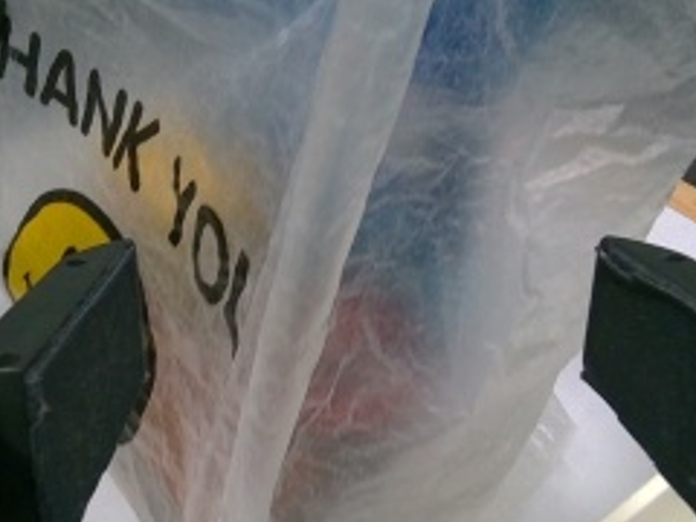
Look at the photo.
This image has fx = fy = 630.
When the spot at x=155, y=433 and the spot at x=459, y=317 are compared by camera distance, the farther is the spot at x=155, y=433.
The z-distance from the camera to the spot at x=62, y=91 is twenty-one centimetres.
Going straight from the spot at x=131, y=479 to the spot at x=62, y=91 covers fourteen centimetres.
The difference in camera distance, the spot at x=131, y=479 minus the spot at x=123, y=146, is four centimetres.
